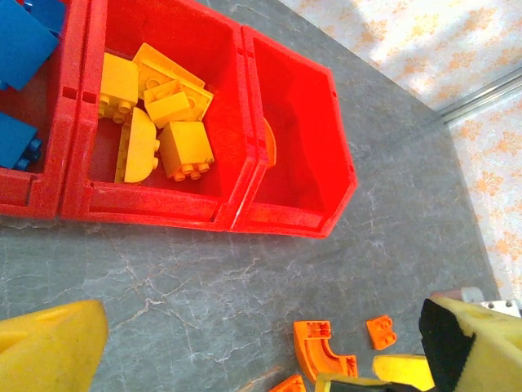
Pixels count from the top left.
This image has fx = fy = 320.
Leave the rightmost of the two items and take the other. Which one gets taken, the small blue brick located at column 53, row 15 or the yellow brick located at column 185, row 150?
the small blue brick
If the robot was trying to centre the small blue brick located at column 53, row 15, did its aim overshoot to the right?
yes
